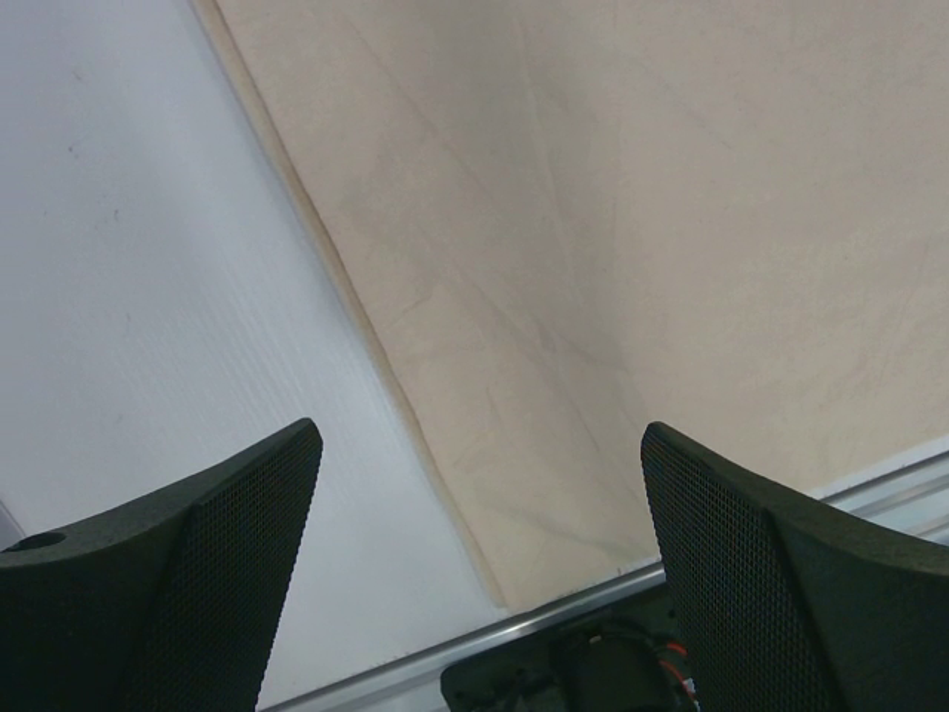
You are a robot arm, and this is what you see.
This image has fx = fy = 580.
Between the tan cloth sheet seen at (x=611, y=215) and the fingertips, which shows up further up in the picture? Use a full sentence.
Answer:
In the picture, the tan cloth sheet seen at (x=611, y=215) appears further up.
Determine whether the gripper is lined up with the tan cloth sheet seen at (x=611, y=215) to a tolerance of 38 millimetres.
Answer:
Nope.
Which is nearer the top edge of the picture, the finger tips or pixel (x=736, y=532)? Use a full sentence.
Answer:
The finger tips are closer to the top edge than pixel (x=736, y=532).
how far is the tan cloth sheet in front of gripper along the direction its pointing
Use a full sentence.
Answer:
Along the tool axis, the tan cloth sheet sits beyond the tool tip by 159 millimetres.
